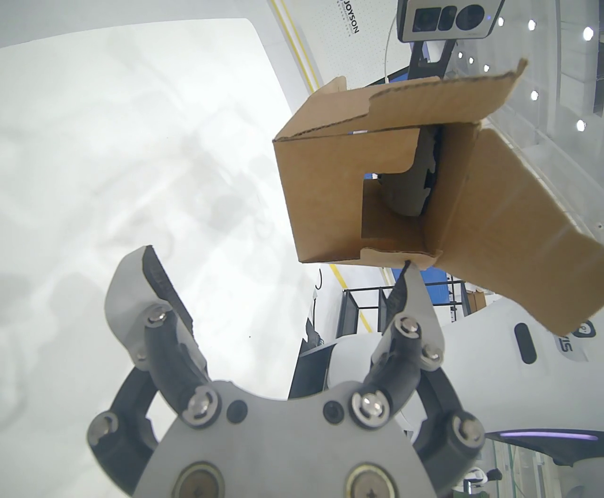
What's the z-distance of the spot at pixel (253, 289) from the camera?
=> 39.6 centimetres.
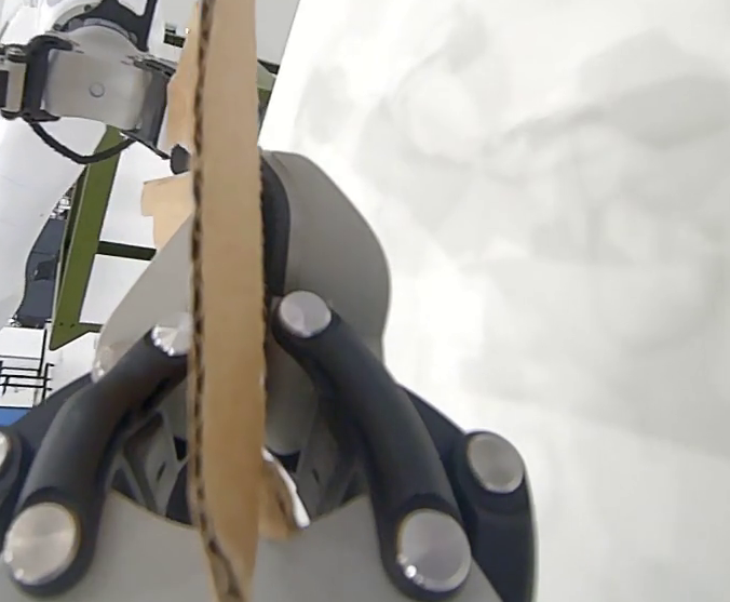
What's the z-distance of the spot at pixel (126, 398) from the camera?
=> 7.5 centimetres.
